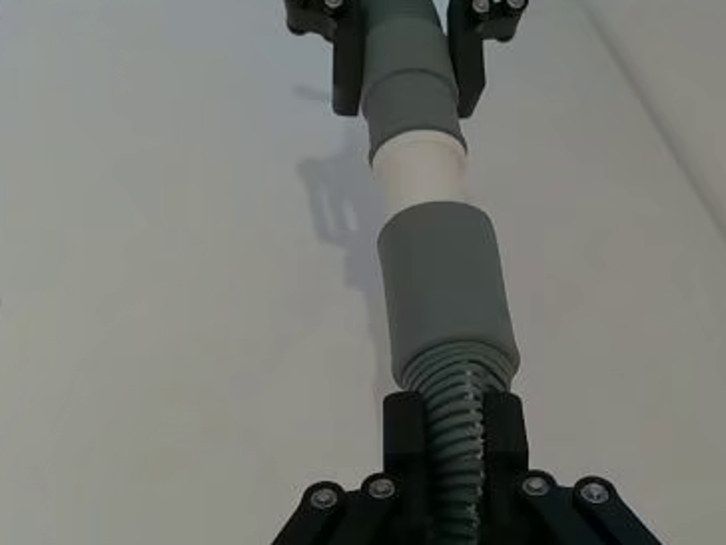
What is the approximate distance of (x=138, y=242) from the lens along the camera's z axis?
1.301 feet

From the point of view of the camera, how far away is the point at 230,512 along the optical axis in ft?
1.014

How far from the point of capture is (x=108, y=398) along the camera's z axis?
331 millimetres

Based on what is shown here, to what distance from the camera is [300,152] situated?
47.4 centimetres

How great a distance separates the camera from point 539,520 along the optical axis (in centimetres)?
14.1

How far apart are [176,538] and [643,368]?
0.869ft

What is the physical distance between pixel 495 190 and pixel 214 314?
8.72 inches

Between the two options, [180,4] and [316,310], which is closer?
[316,310]

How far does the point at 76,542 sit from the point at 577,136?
44.8cm

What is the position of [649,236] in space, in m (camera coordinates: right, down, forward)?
(0.192, -0.024, 0.515)

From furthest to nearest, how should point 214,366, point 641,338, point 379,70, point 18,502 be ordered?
1. point 641,338
2. point 214,366
3. point 18,502
4. point 379,70

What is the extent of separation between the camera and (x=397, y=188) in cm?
20.5

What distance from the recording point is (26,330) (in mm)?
344

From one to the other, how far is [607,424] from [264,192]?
22.3 cm

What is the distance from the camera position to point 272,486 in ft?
1.056

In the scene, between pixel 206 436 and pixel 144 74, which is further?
pixel 144 74

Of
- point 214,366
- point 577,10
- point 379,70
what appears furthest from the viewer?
point 577,10

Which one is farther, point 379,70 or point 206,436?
point 206,436

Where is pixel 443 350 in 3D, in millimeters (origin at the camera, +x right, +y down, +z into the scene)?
(18, 17, 174)

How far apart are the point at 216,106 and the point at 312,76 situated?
3.00 inches

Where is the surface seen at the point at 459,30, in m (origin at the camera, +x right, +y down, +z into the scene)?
(0.030, -0.075, 0.247)

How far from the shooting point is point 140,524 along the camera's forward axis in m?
0.295

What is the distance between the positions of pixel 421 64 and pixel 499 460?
12.7cm
